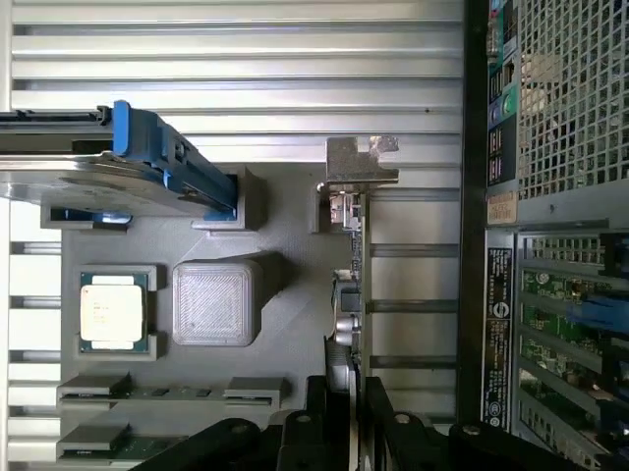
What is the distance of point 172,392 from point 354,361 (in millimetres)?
177

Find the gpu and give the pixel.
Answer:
(351, 279)

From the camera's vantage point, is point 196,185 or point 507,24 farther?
point 507,24

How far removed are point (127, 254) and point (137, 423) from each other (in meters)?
0.12

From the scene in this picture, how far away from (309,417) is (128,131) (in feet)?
0.30

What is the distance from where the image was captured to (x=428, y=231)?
0.889 ft

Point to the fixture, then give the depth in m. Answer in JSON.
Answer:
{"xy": [285, 324], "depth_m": 0.266}

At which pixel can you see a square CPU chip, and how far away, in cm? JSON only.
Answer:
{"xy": [111, 311], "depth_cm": 25.3}

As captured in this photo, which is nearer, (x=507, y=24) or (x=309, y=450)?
(x=309, y=450)

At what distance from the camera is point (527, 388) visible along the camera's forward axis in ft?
0.79

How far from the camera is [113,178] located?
0.13 meters

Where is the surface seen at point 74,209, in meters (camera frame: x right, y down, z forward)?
(-0.149, -0.019, 0.238)

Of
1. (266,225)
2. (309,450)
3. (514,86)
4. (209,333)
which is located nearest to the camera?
(309,450)

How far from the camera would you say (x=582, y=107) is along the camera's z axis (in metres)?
0.16

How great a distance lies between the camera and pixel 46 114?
119mm

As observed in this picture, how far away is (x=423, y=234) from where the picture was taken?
0.890 feet

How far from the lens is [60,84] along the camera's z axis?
28.2 centimetres

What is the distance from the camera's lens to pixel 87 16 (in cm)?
28.2

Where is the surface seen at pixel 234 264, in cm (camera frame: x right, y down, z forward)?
(-2.6, 0.8, 12.8)

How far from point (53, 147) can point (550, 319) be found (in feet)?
0.91
